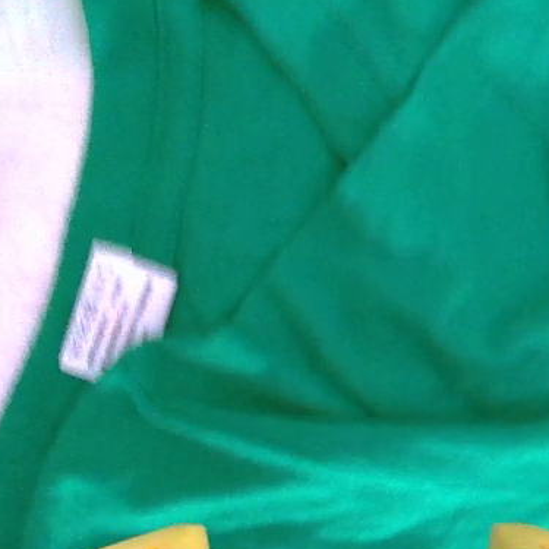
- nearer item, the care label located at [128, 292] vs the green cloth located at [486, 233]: care label
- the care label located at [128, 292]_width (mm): 21
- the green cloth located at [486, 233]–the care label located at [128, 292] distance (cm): 9.8
